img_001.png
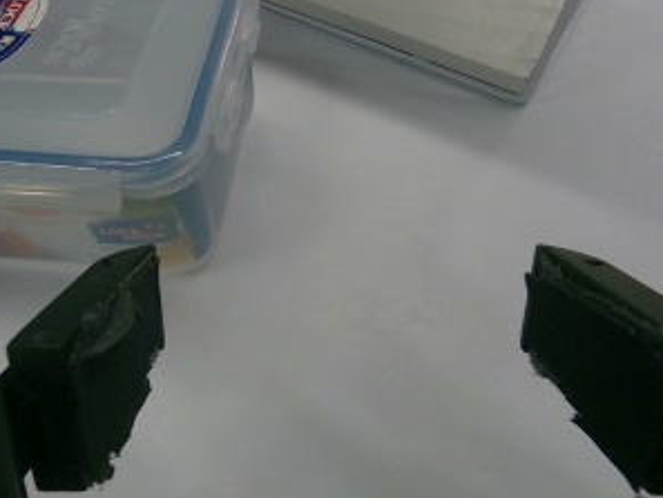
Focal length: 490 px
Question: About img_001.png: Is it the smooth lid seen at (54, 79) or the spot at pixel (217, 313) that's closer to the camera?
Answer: the smooth lid seen at (54, 79)

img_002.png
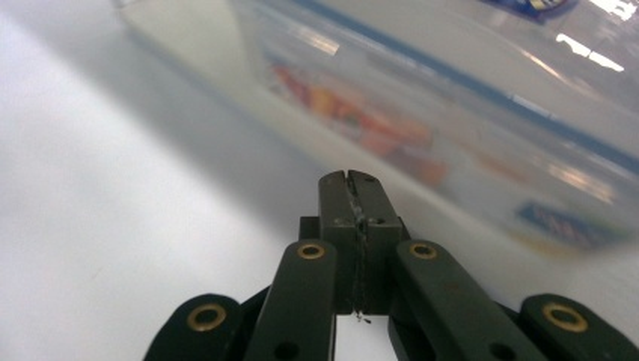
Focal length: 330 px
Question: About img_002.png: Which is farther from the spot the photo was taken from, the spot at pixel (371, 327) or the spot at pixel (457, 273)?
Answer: the spot at pixel (371, 327)

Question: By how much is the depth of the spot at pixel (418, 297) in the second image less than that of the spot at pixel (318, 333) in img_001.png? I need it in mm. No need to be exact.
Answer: 121 mm

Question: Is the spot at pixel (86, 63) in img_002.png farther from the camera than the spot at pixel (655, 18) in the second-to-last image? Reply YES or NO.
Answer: NO

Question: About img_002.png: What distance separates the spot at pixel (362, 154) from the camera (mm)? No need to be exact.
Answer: 168 mm

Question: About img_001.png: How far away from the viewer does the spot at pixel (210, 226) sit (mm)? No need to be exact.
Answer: 169 mm

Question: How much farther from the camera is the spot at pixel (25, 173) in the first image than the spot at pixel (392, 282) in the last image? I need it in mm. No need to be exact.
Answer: 53 mm

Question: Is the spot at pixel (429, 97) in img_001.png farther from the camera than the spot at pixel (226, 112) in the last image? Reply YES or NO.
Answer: YES

